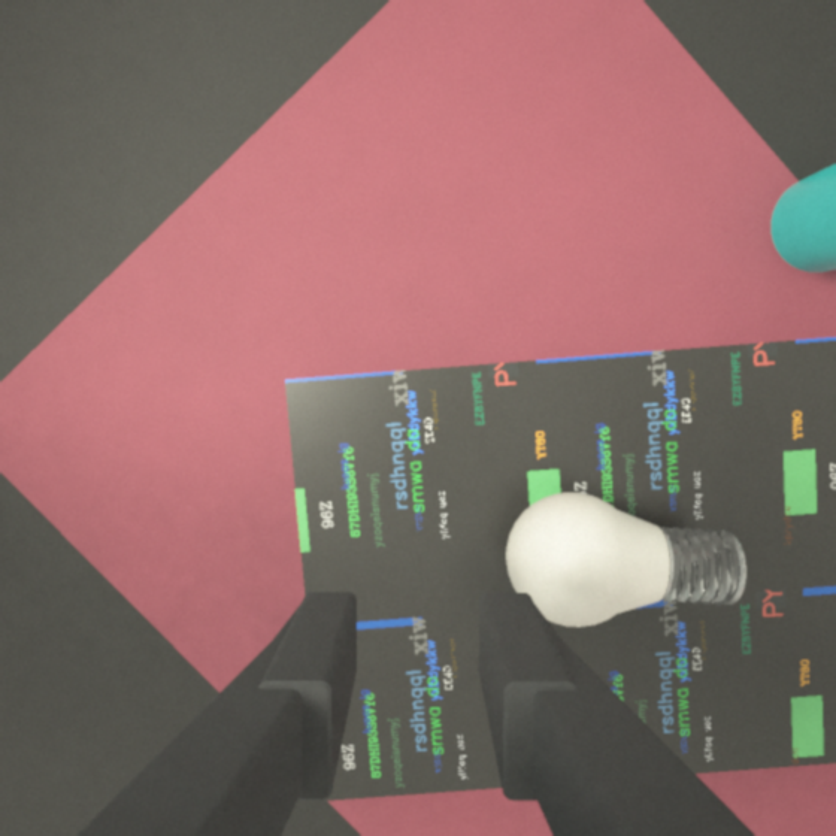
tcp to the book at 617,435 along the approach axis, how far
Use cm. 11 centimetres
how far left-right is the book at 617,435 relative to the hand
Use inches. 3 inches to the right
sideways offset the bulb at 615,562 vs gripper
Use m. 0.06 metres to the right
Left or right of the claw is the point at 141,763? Left
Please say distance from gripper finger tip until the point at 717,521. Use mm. 159 millimetres
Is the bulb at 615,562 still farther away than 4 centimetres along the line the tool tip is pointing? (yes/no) Yes
